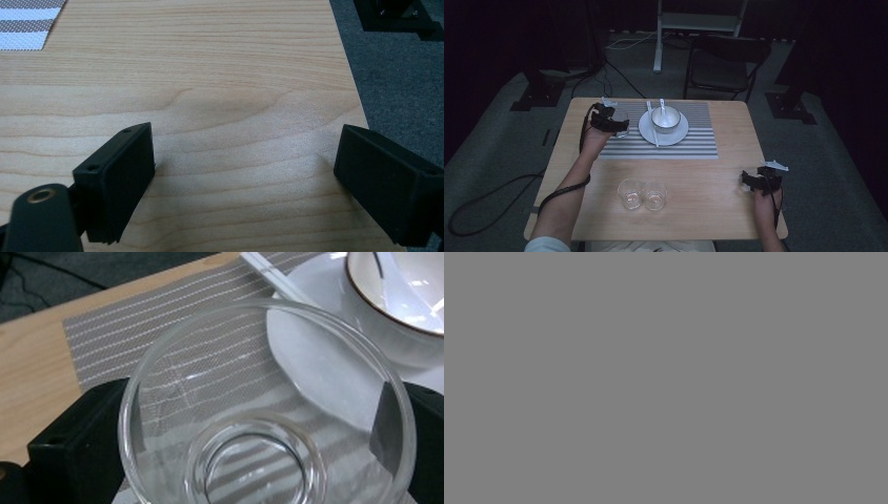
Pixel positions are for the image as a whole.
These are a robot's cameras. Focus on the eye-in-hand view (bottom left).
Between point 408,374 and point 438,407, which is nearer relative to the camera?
point 438,407

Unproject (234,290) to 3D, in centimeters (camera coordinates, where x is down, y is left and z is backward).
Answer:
(-8.2, -1.2, -31.4)

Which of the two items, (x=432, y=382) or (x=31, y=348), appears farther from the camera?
(x=31, y=348)

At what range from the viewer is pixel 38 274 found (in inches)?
52.70

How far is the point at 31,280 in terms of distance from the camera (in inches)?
51.96

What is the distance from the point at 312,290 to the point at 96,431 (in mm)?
254

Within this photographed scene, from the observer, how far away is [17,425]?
0.819ft

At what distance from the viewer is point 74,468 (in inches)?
2.65

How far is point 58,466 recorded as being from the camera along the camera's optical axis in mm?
66

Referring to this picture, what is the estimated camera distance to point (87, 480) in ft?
0.239

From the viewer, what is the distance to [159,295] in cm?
31.6

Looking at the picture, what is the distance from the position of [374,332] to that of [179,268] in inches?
8.03

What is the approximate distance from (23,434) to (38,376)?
52mm

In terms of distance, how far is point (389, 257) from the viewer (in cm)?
24.0

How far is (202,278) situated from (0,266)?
1.394m

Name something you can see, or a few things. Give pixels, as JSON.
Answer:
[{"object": "striped placemat", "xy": [154, 335]}]

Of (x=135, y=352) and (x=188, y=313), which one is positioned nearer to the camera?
(x=135, y=352)

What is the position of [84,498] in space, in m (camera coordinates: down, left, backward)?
(0.026, 0.030, -0.071)
